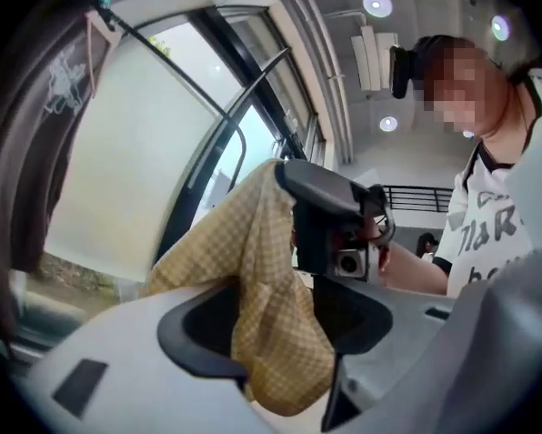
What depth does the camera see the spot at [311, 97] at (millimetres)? 2459 mm
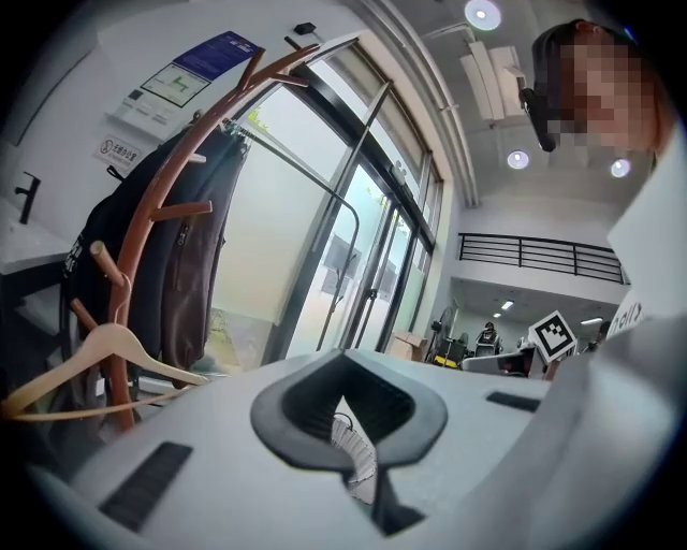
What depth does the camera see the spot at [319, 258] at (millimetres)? 1281 mm
